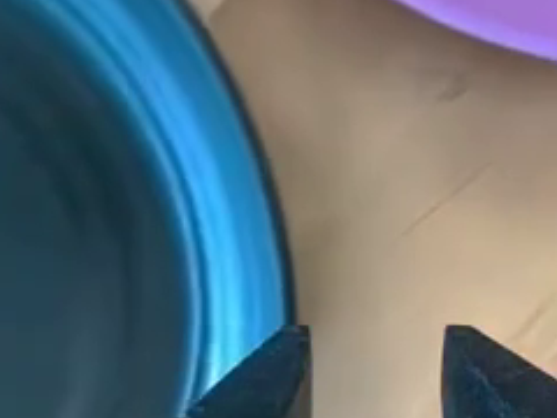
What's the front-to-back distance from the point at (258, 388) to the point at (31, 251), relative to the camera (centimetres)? 7.3
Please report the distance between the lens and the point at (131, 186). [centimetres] 15.1
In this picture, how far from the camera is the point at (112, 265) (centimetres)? 15.4
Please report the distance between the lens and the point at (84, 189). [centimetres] 15.3
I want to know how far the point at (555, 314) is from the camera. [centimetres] 15.6
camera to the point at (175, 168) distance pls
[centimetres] 14.9
